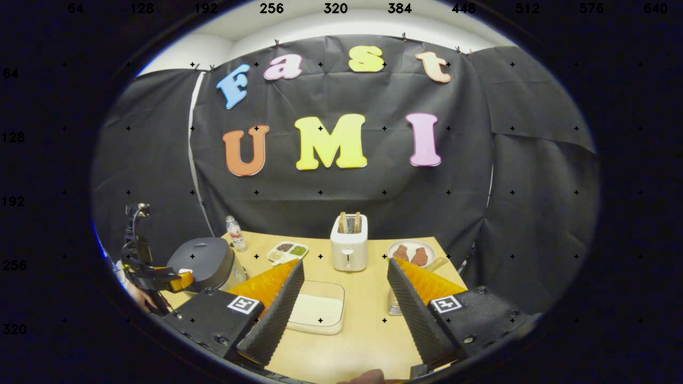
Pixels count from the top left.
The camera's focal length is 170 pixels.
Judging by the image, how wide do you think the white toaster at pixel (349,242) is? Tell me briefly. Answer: I'd estimate 0.118 m.
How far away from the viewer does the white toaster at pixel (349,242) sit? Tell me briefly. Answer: The white toaster at pixel (349,242) sits about 0.538 m away.
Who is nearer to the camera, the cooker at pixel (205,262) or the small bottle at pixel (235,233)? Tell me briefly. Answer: Should be the cooker.
